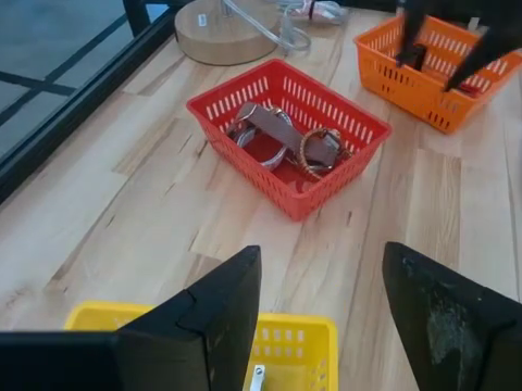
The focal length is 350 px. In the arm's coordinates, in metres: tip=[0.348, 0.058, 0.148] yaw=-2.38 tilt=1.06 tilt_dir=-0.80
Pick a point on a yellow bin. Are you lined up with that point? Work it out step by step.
Yellow bin: pixel (295, 342)
Where the gripper would land if lowered straight down: (316, 369)
Gap right in the image ≈ -0.012 m
Gap up in the image ≈ 0.018 m
Image right, in the arm's axes = (cos(yaw), sin(yaw)) = (cos(-2.38), sin(-2.38)) = (-0.724, -0.690)
Image up, in the arm's axes = (-sin(yaw), cos(yaw)) = (0.690, -0.724)
Move = gap right × image right + gap up × image up = -0.012 × (-0.724, -0.690) + 0.018 × (0.690, -0.724) = (0.021, -0.005) m
Goal = tip + move = (0.348, 0.058) + (0.021, -0.005) = (0.369, 0.053) m
Length of the move = √(0.021² + (-0.005)²) = 0.022 m
Lined up (within 0.02 m)? 0.022 ≥ 0.02, so no
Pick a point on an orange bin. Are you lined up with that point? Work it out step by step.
Orange bin: pixel (411, 87)
Where the gripper would land if lowered straight down: (316, 369)
Gap right in the image ≈ 0.111 m
Gap up in the image ≈ 0.270 m
Image right, in the arm's axes = (cos(yaw), sin(yaw)) = (cos(-2.38), sin(-2.38)) = (-0.724, -0.690)
Image up, in the arm's axes = (-sin(yaw), cos(yaw)) = (0.690, -0.724)
Move = gap right × image right + gap up × image up = 0.111 × (-0.724, -0.690) + 0.270 × (0.690, -0.724) = (0.106, -0.272) m
Goal = tip + move = (0.348, 0.058) + (0.106, -0.272) = (0.454, -0.214) m
Length of the move = √(0.106² + (-0.272)²) = 0.292 m
Lined up (within 0.02 m)? 0.292 ≥ 0.02, so no
